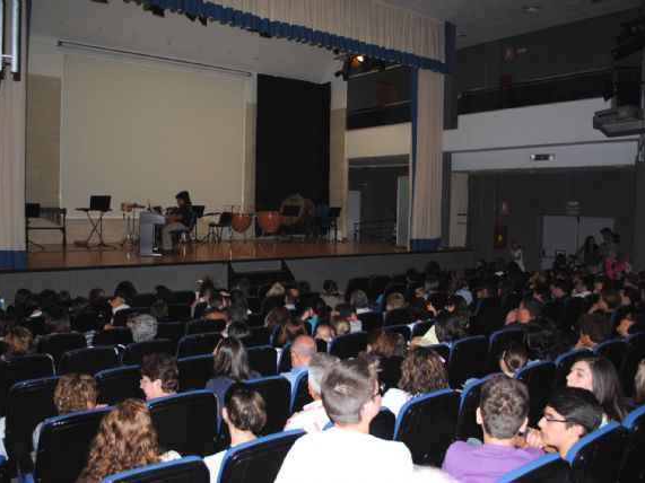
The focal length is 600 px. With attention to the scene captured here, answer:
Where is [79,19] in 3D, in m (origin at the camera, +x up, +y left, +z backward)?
(4.91, 5.37, -13.19)

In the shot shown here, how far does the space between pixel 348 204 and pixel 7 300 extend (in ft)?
36.8

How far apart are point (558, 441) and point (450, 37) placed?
39.4 feet

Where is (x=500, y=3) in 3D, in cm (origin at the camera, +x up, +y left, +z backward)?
(484, -364, -1215)

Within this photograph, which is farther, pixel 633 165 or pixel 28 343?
pixel 633 165

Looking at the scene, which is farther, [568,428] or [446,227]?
[446,227]

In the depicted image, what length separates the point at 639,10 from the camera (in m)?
12.4

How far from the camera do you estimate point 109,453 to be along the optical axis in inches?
91.6

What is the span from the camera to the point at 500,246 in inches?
623

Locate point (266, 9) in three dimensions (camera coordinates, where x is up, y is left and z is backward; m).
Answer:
(3.90, 0.95, -10.01)

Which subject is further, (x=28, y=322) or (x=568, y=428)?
(x=28, y=322)

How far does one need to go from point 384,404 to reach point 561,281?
5.25 meters

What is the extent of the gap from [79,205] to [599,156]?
11491mm

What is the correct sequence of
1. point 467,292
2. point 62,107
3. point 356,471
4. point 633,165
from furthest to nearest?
point 62,107 → point 633,165 → point 467,292 → point 356,471

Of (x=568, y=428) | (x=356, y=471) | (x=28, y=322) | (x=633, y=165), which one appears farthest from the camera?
(x=633, y=165)

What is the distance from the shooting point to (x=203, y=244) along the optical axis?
563 inches

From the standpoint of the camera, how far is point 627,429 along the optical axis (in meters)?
2.75

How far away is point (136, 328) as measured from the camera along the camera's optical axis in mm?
5205

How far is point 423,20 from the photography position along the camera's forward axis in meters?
12.7

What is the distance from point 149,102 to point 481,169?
8398mm

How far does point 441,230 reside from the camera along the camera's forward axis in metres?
14.4

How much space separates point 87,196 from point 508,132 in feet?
32.0

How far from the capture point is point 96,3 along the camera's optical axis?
12933 mm
